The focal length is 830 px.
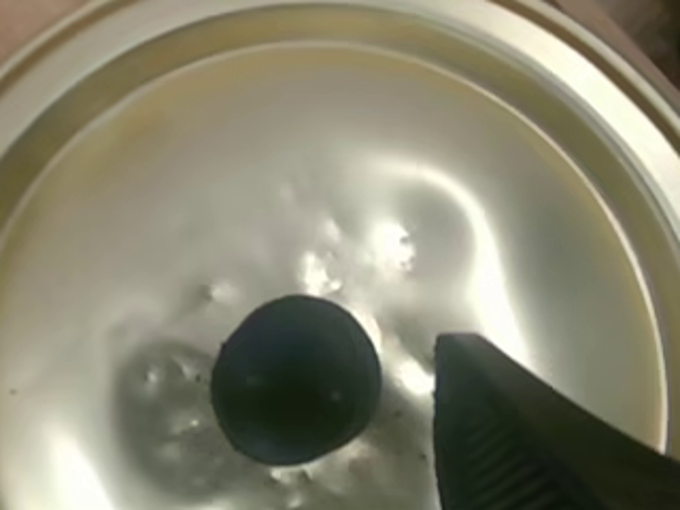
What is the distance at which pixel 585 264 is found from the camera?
0.158 metres

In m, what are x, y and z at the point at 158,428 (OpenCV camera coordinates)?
(-0.033, 0.031, 0.152)

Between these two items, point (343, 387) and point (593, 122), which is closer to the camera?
point (343, 387)

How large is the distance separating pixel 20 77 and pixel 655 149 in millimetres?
124

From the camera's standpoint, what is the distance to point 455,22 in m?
0.162

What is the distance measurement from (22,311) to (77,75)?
0.048 meters

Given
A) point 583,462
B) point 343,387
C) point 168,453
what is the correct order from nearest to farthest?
point 583,462 < point 343,387 < point 168,453

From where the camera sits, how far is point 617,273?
0.158 meters

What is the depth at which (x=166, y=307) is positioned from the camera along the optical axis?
0.511 ft

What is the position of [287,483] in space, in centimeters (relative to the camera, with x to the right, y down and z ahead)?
(-0.9, 4.0, 14.9)

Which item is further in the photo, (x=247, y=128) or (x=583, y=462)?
(x=247, y=128)

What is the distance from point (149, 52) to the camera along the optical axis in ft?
0.532

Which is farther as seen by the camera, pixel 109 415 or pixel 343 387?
pixel 109 415

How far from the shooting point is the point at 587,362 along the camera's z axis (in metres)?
0.156

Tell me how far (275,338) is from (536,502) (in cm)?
5.1

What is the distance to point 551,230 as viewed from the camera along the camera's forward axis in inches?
6.25

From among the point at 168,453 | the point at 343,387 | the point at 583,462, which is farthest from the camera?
the point at 168,453

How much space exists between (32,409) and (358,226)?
0.232 ft

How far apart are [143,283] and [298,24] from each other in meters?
0.060

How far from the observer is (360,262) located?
15.5cm

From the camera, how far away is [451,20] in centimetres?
16.1

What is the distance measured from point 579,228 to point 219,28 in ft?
0.264

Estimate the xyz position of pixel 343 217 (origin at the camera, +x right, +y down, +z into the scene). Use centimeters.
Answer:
(0.0, -0.7, 15.7)
